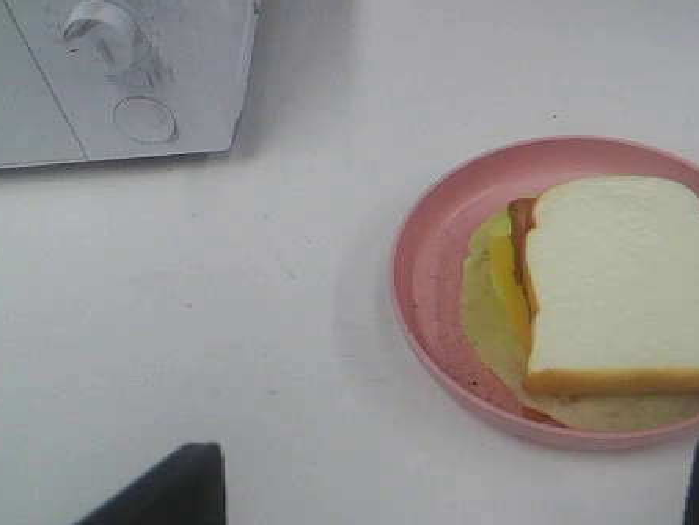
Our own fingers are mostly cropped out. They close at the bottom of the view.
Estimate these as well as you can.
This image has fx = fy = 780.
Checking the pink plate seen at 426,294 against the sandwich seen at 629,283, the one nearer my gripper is the sandwich.
